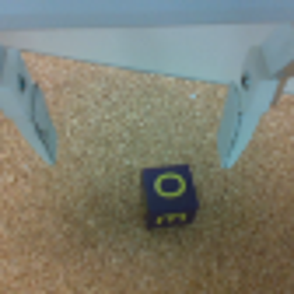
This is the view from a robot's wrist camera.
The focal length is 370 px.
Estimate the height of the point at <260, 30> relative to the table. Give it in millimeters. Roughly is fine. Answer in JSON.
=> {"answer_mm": 18}
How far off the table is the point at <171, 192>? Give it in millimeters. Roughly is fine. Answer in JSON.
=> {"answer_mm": 34}
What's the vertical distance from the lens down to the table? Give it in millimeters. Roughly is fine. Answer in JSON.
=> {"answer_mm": 267}
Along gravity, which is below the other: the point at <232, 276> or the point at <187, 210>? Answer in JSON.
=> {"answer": "point at <232, 276>"}
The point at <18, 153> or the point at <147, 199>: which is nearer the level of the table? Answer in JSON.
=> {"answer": "point at <18, 153>"}
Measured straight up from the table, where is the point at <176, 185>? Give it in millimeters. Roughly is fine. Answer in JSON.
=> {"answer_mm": 34}
